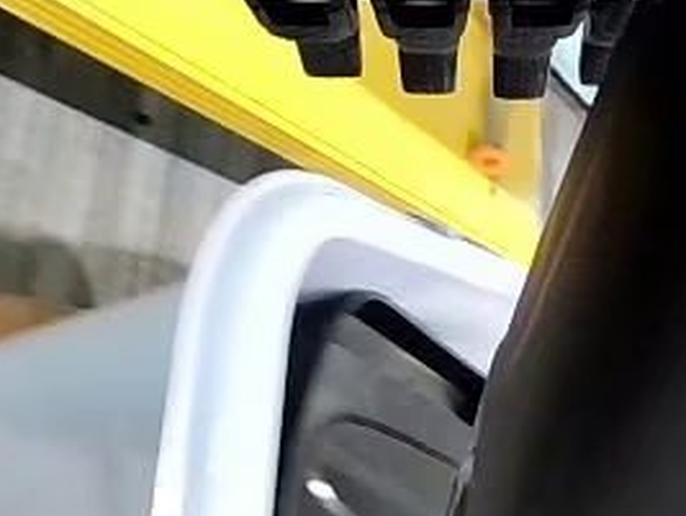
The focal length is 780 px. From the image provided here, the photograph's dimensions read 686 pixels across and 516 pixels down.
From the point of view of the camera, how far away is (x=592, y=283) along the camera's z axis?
0.08 meters

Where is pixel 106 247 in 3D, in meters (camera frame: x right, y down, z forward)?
(-0.201, -0.013, 0.735)

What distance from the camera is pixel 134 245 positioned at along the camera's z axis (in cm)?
75.7

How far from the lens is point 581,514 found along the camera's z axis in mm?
86

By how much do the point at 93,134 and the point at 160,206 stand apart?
9.0 cm

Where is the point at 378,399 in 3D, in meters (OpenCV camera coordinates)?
(0.019, 0.066, 0.387)

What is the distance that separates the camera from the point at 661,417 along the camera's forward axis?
2.99 inches

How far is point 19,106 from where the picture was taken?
2.257ft

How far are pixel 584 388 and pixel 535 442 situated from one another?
11mm

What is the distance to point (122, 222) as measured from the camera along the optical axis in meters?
0.75

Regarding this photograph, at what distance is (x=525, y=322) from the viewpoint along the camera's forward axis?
0.281 feet

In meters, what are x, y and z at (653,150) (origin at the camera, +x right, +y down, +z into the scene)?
(0.028, -0.010, 0.067)

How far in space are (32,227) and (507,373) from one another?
0.66 meters

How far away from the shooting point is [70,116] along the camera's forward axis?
0.72 metres

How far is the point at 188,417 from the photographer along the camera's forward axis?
26.6 cm
